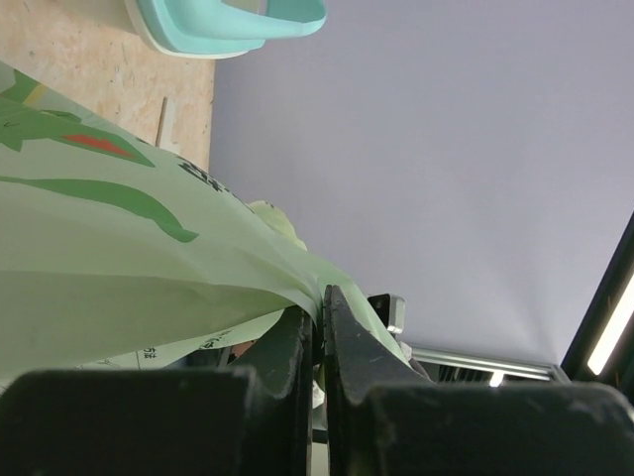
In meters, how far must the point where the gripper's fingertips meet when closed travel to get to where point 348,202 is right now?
0.820

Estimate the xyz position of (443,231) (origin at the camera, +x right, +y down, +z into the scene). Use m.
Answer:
(0.287, -0.015, 0.971)

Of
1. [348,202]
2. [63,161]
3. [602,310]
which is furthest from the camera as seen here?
[602,310]

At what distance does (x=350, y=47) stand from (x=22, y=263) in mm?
826

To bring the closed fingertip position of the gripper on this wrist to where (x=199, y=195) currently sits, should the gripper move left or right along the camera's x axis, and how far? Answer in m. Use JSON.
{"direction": "left", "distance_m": 0.042}

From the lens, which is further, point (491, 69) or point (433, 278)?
point (433, 278)

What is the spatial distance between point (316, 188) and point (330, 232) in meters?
0.108

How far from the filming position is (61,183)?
13.8cm

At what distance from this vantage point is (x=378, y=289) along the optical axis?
103.5 cm

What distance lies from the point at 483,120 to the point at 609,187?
1.058 feet

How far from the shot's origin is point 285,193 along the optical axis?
96.0cm

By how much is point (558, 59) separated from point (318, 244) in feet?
2.026

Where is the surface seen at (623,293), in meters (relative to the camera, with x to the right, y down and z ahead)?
(1.881, 0.337, 2.583)

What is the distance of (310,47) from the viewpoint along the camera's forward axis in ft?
2.758

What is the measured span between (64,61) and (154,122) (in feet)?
0.676

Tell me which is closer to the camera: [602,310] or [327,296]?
[327,296]

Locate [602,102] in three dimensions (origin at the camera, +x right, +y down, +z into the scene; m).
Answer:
(0.575, -0.272, 0.847)

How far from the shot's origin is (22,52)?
303 mm

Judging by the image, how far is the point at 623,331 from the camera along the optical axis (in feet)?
8.399

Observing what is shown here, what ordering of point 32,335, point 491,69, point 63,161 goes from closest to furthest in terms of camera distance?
point 32,335, point 63,161, point 491,69

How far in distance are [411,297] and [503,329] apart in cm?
25.6

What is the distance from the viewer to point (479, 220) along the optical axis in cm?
95.6

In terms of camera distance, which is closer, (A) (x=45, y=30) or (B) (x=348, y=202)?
(A) (x=45, y=30)

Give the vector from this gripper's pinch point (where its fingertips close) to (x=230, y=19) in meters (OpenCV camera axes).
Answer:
(-0.071, -0.196, 0.195)

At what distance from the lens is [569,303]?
40.67 inches

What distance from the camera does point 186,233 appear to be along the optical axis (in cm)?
13.3

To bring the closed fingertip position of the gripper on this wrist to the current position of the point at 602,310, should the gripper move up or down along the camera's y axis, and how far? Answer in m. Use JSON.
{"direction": "down", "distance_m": 0.464}
